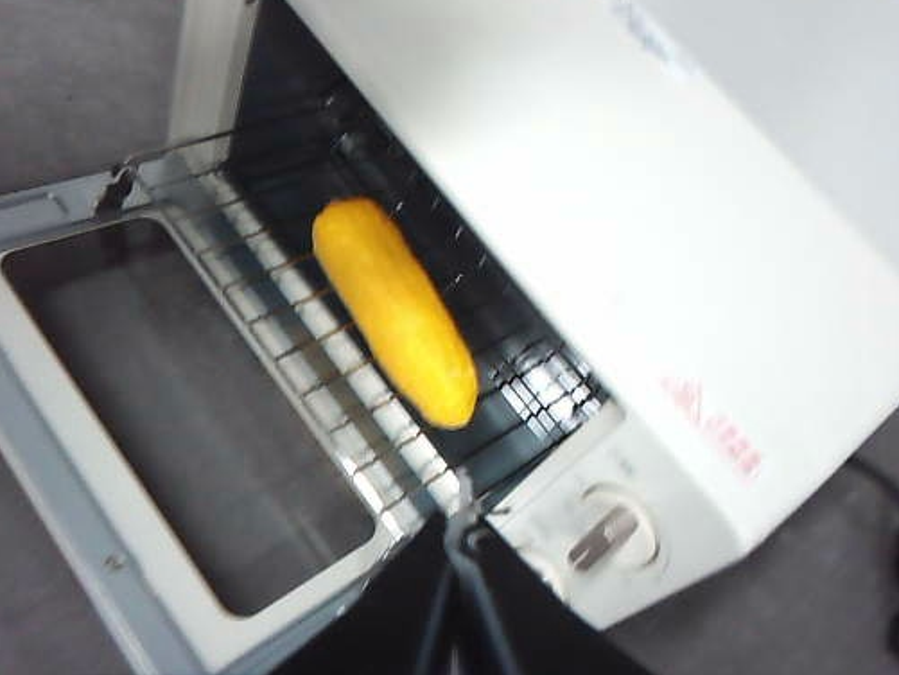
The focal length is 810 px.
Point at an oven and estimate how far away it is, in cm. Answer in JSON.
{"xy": [689, 340], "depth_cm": 32.7}
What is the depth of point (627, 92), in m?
0.404
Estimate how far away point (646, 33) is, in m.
0.443
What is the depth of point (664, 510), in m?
0.305
